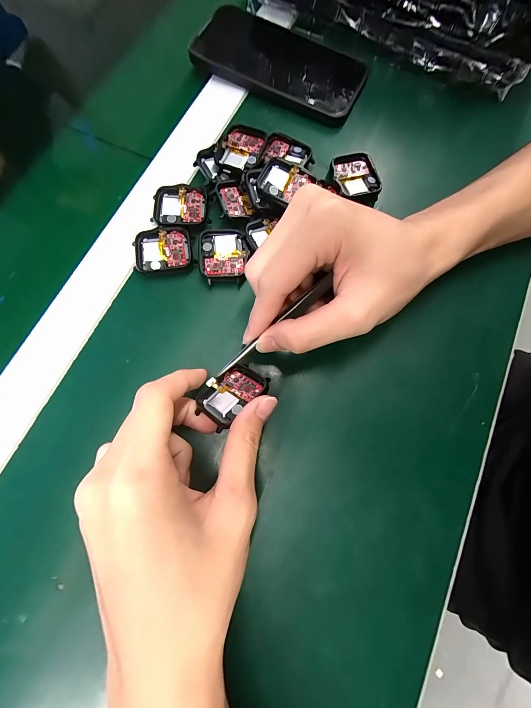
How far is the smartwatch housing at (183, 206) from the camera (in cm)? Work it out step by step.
Endpoints: (153, 206), (207, 206)
True size ~ 4.4 cm
Apparent size = 207 - 153 = 54 px
Focal length ~ 290 px
Depth = focal length * true size / apparent size = 290 * 4.4 / 54 = 23.6 cm
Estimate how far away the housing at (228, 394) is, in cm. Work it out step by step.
Endpoints: (216, 429), (270, 379)
True size ~ 5.0 cm
Apparent size = sqrt((270 - 216)**2 + (429 - 379)**2) = 74 px
Depth = focal length * true size / apparent size = 290 * 5.0 / 74 = 19.6 cm
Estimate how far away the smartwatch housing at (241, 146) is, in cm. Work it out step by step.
Endpoints: (244, 125), (230, 173)
True size ~ 4.2 cm
Apparent size = sqrt((244 - 230)**2 + (173 - 125)**2) = 50 px
Depth = focal length * true size / apparent size = 290 * 4.2 / 50 = 24.4 cm
